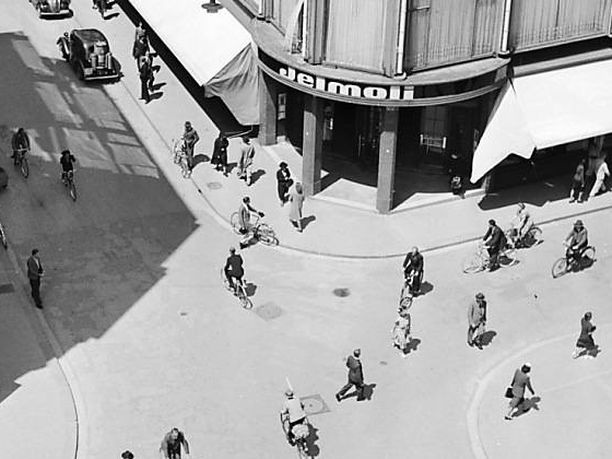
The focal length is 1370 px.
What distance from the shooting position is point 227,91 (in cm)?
5350

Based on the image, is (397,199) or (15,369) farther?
(397,199)

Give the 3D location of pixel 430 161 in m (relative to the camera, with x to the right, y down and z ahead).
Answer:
(4.65, -2.57, 52.00)

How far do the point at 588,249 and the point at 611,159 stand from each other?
23.2ft

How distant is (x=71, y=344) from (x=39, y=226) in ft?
25.2

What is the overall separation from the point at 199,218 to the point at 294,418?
13901 mm

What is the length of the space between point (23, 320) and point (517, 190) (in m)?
19.2

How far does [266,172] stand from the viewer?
52429 mm

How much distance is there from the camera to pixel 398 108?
4828cm

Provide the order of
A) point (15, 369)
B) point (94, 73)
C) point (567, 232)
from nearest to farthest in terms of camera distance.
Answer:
point (15, 369)
point (567, 232)
point (94, 73)

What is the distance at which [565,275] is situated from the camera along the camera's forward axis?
46573mm

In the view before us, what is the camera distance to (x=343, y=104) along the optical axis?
52.2 meters

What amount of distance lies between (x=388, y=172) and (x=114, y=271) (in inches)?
407

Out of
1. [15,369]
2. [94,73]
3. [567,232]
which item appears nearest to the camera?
[15,369]

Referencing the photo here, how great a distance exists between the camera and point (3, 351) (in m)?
41.8

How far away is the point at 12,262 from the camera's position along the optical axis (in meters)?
46.4

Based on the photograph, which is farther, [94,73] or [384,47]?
[94,73]

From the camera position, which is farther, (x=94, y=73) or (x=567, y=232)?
(x=94, y=73)

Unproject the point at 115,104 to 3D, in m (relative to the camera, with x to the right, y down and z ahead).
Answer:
(-8.08, -5.31, 57.76)

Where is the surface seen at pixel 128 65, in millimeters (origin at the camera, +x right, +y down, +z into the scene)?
(-7962, -7387, 61150)

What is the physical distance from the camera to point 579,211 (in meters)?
50.3

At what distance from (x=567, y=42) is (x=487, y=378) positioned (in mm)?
14161

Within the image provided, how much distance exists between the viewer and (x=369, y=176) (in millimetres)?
51855
